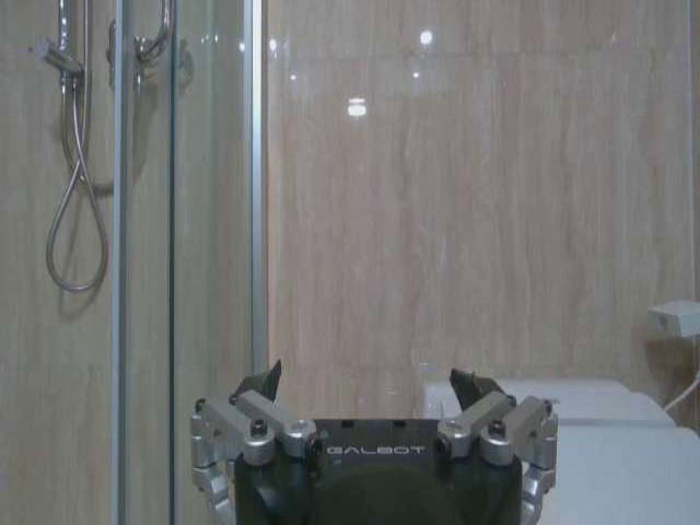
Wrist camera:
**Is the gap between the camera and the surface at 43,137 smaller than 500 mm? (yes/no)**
No

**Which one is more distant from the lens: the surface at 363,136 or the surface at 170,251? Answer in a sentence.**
Between the surface at 363,136 and the surface at 170,251, the one lying at greater depth is the surface at 363,136.

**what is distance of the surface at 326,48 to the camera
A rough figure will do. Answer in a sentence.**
The camera sees the surface at 326,48 at a depth of 878 mm.

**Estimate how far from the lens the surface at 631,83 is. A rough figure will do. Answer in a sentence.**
The camera sees the surface at 631,83 at a depth of 840 mm.

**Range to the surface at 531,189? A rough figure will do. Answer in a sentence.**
The distance from the camera to the surface at 531,189 comes out to 835 mm.

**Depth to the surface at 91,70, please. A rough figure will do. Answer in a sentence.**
The depth at the surface at 91,70 is 873 mm.

